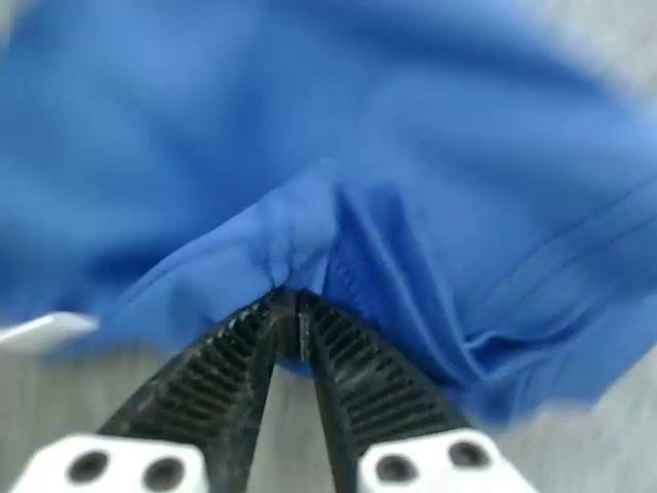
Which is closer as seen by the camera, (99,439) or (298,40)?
(99,439)

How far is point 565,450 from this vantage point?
16.1 cm

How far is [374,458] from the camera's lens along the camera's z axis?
74mm

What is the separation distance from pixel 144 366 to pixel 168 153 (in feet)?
0.206

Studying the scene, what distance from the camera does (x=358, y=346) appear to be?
0.105m

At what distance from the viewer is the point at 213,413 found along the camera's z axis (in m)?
0.088

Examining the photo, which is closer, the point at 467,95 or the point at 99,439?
the point at 99,439

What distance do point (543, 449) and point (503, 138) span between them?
0.106m

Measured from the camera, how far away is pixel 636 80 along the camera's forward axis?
157mm

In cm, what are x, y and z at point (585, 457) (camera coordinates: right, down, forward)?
(9.2, 7.5, 16.3)

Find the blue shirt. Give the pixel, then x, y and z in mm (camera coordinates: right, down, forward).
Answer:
(431, 154), at (32, -26, 138)

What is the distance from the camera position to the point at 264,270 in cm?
13.3

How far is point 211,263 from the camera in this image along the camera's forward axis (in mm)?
132

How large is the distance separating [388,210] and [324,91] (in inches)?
1.56

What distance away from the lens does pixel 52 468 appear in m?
0.071

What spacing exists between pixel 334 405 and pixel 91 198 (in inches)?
3.55

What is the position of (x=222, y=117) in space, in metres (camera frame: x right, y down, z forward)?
(-0.029, -0.036, 0.136)
